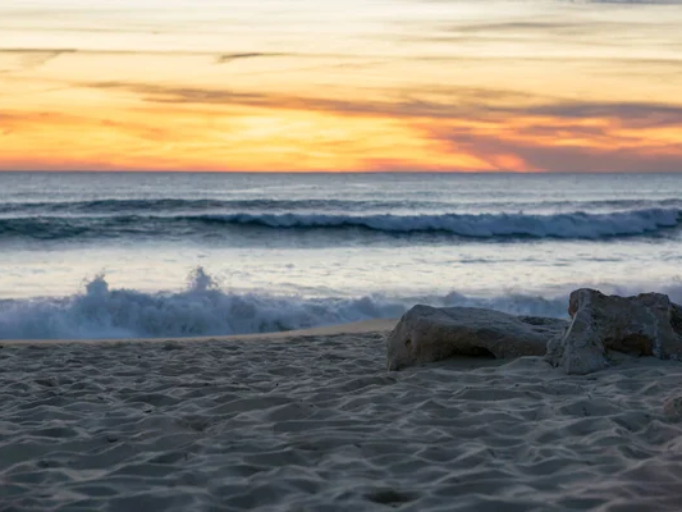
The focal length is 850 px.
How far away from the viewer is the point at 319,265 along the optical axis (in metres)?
19.2

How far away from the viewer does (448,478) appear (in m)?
3.99

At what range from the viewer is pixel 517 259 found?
21186 mm

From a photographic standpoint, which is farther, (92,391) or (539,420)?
(92,391)

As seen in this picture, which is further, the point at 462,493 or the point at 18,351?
the point at 18,351

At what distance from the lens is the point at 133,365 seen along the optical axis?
7336 millimetres

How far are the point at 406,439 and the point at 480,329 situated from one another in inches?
91.4

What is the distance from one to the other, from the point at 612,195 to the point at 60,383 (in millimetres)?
55282

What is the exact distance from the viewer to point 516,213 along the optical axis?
3461 cm

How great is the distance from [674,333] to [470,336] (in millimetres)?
1533

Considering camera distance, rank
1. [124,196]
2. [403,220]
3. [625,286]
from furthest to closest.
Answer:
[124,196]
[403,220]
[625,286]

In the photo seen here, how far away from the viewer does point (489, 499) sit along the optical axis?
3684mm

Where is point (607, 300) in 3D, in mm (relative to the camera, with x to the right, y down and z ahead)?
(2026, 336, 6518)

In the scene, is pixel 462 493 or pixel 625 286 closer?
pixel 462 493

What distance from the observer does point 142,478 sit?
4080mm

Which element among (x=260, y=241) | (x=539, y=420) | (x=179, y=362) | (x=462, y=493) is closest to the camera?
(x=462, y=493)

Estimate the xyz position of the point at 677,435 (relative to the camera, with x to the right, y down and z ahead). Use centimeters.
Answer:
(179, 96, 456)

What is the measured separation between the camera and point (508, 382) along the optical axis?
586 cm

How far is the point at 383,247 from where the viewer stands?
953 inches

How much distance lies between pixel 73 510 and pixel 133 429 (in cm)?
130

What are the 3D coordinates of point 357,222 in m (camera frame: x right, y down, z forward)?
(0.56, -1.14, 28.82)

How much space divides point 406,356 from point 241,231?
20756mm

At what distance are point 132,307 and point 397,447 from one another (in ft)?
26.6
